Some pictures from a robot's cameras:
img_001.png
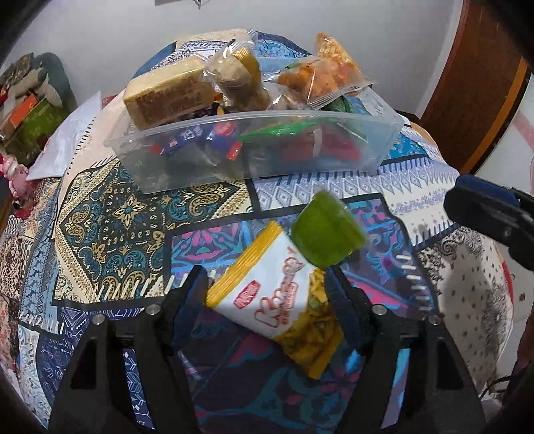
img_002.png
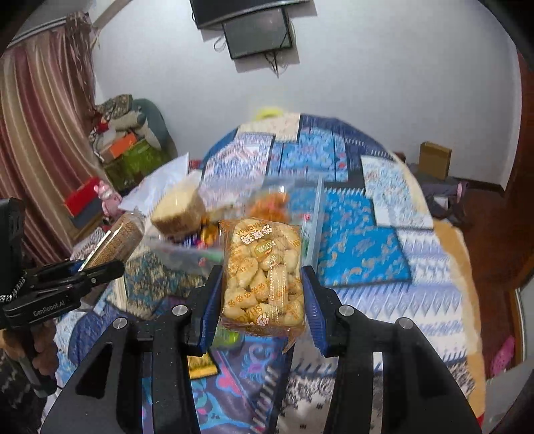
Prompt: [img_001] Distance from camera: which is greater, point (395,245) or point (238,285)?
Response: point (395,245)

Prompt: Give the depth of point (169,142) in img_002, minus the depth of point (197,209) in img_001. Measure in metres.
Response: 1.404 m

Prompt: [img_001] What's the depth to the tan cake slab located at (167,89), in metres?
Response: 0.122 m

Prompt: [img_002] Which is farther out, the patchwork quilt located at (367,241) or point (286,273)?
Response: the patchwork quilt located at (367,241)

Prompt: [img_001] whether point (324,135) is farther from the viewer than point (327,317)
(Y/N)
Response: Y

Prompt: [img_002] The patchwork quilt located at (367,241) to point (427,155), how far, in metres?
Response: 1.062 m

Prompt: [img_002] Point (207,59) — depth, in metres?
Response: 1.064 m

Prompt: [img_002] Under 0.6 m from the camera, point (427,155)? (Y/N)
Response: N

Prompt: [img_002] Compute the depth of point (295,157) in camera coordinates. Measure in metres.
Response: 0.493 m

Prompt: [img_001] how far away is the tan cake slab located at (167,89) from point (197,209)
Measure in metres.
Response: 0.102 m

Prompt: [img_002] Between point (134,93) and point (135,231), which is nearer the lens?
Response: point (135,231)

